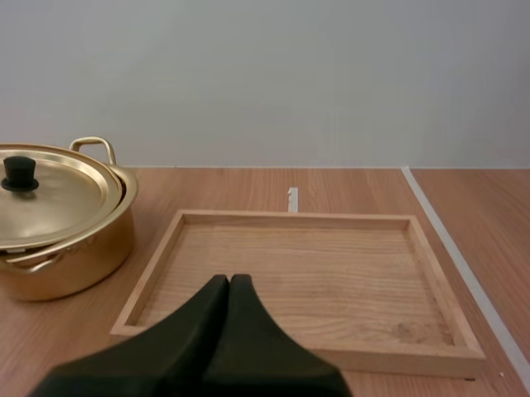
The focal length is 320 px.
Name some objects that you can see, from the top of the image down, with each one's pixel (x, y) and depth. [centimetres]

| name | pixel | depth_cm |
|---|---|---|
| gold pot lid | [49, 195] | 29.3 |
| gold pot | [78, 228] | 26.2 |
| wooden tray | [370, 293] | 27.5 |

